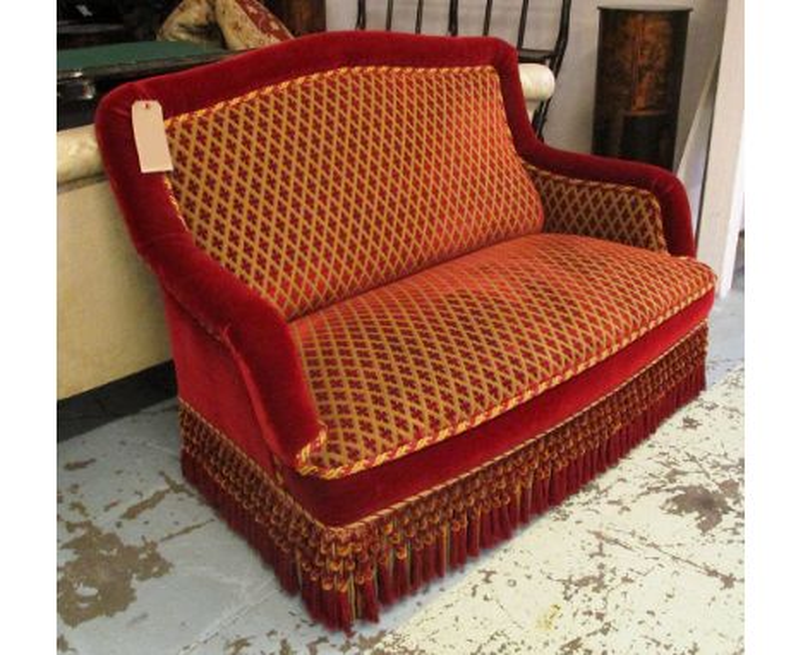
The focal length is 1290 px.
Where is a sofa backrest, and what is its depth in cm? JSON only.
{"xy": [350, 179], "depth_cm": 283.9}
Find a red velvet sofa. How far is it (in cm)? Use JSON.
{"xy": [400, 306], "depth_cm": 272.3}
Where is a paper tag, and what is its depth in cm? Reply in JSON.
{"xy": [150, 136], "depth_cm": 258.6}
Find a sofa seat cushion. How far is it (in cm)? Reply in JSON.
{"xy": [477, 342], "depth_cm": 257.4}
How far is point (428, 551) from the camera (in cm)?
254.2
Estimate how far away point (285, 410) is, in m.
2.293
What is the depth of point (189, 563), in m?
2.664
